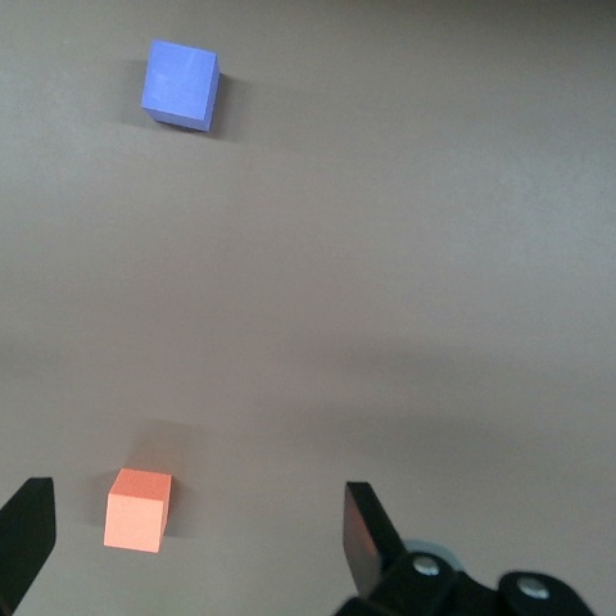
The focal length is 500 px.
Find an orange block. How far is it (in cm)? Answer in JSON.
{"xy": [140, 510], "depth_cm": 52.8}
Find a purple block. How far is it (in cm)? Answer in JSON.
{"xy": [180, 84], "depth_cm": 45.1}
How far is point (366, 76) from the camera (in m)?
0.503
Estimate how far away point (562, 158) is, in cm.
51.4
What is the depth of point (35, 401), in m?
0.571
